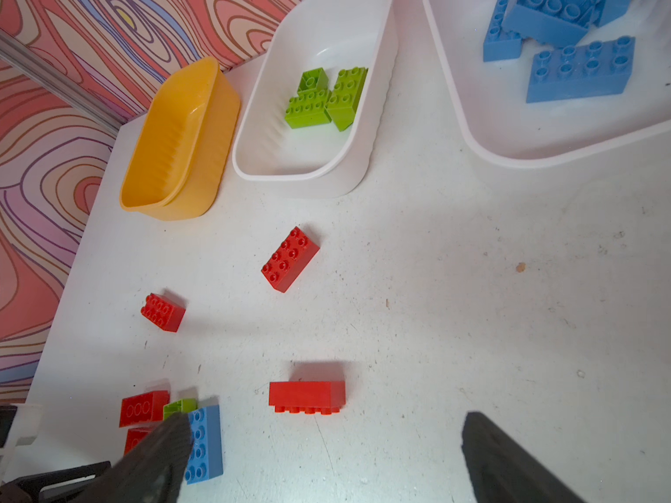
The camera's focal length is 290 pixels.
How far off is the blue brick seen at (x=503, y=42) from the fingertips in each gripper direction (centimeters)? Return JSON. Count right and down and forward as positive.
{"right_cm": 17.2, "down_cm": -13.4, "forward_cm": 26.5}

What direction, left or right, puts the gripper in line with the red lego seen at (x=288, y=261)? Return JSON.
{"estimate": "left"}

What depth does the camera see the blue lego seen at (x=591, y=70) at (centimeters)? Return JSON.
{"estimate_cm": 22.5}

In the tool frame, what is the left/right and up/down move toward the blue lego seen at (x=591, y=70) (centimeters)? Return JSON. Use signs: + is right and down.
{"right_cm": 20.9, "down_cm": -10.8}

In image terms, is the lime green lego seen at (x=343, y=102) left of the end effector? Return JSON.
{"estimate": false}

